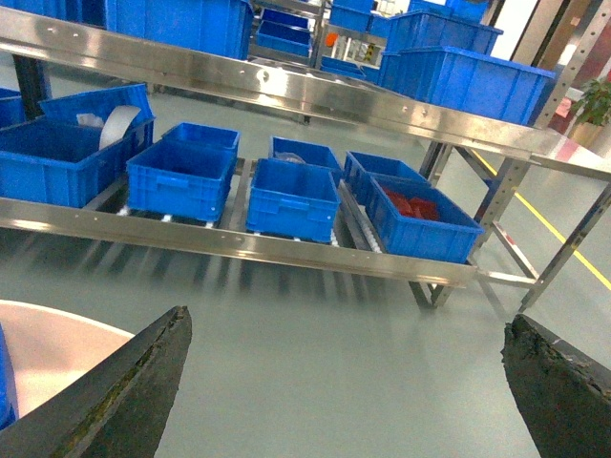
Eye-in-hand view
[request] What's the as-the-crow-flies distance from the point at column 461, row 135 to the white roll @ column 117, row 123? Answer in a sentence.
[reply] My estimate is 1.30 m.
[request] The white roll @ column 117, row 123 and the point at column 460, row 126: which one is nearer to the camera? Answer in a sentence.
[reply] The nearer one is the point at column 460, row 126.
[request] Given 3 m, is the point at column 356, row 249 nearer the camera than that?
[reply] yes
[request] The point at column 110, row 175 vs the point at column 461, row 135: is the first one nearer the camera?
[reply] no
